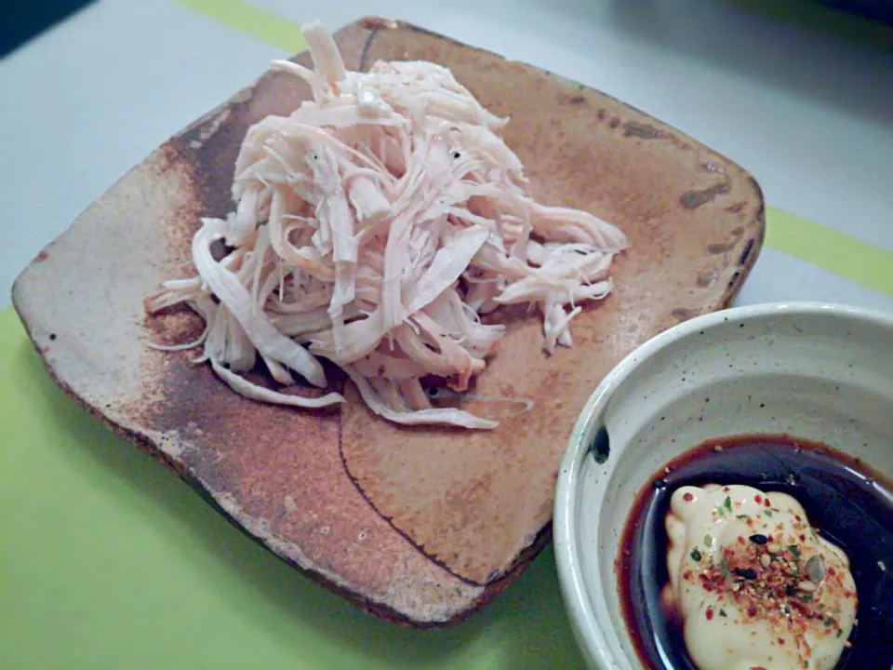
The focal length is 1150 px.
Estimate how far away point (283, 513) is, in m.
0.280
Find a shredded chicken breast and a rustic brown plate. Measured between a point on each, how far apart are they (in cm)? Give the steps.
Shredded chicken breast: pixel (383, 243), depth ≈ 31.1 cm
Rustic brown plate: pixel (359, 461), depth ≈ 29.4 cm
Difference in the image plane ≈ 5.7 cm
Depth difference = 31.1 - 29.4 = 1.7 cm
Straight-line distance = sqrt(difference in the image plane^2 + depth difference^2) = sqrt(5.7^2 + 1.7^2) = 5.9 cm
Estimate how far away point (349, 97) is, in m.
0.316
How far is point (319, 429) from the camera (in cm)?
30.4
